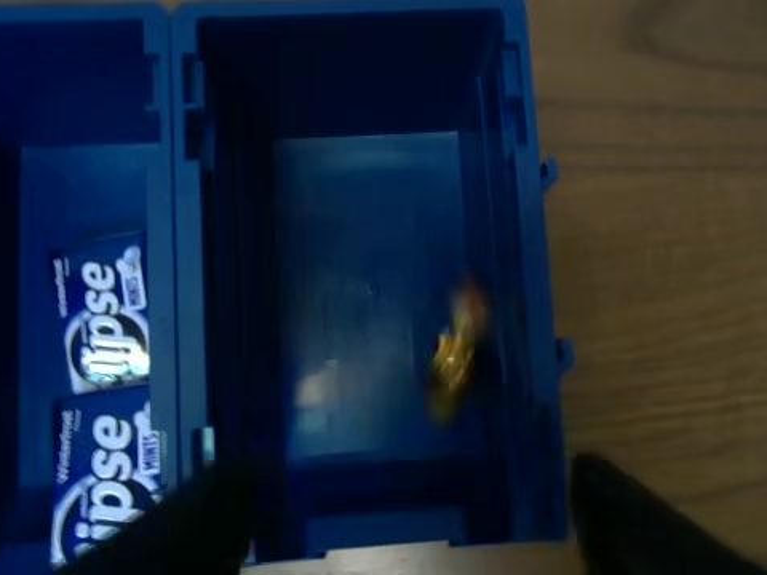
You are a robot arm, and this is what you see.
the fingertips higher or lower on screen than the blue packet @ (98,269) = Lower
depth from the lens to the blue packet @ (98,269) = 18.4 centimetres
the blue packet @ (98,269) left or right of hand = Left
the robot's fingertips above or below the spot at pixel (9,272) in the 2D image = Below
